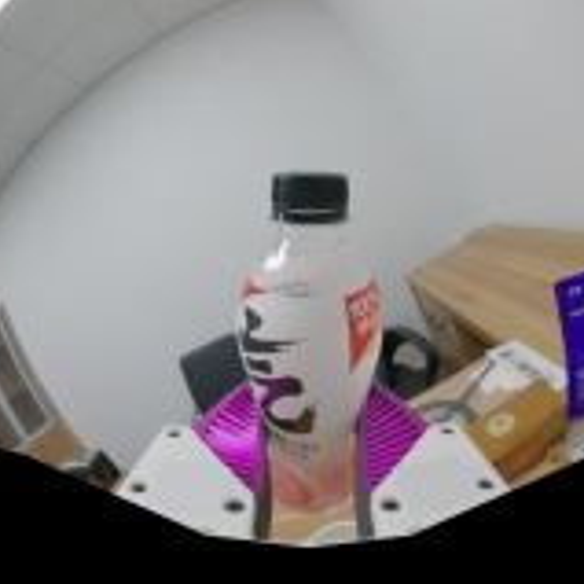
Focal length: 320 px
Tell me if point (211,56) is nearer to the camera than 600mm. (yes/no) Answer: No.
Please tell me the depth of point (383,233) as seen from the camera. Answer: 61.7in.
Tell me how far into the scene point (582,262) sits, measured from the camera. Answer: 19.6in.
